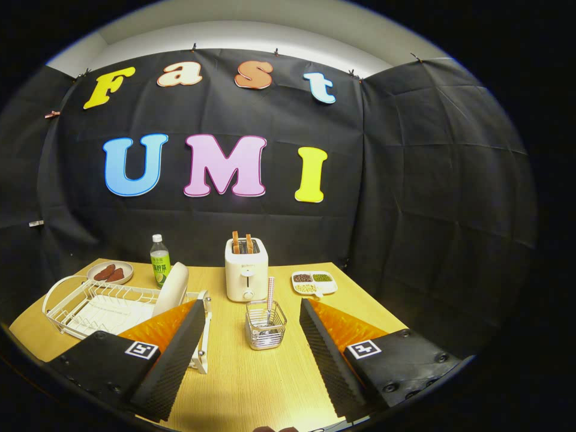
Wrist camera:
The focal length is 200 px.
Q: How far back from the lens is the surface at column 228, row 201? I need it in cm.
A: About 79.7 cm from the camera.
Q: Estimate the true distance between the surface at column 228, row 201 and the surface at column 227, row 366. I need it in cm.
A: Roughly 69.1 cm in a straight line.
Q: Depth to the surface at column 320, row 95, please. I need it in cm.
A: The depth is 89.2 cm.
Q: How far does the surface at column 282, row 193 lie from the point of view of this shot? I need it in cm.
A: The camera is 88.7 cm from the surface at column 282, row 193.
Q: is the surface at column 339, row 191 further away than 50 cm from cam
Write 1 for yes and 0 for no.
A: 1
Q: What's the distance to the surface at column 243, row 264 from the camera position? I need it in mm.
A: I'd say 484 mm.
